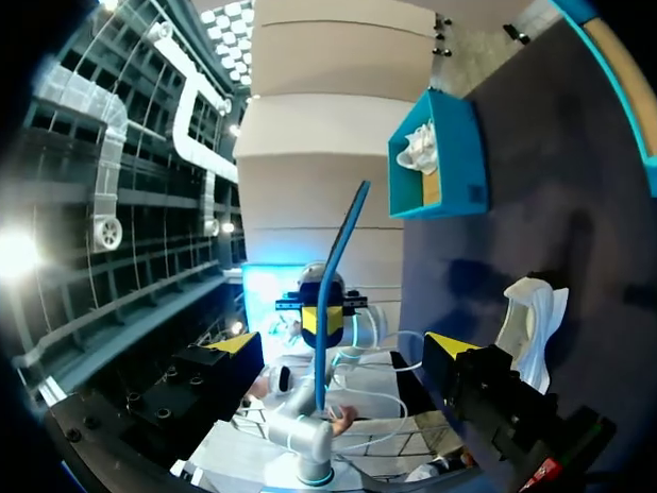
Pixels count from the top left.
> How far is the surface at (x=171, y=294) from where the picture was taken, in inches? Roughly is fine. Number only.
189
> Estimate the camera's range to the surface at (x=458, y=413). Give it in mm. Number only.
59
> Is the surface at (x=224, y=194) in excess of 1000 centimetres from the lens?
No.
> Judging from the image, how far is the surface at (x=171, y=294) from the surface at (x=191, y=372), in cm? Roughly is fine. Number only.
640
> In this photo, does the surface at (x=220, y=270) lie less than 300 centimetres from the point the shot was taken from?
No.
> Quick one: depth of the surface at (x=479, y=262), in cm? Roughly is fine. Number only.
46
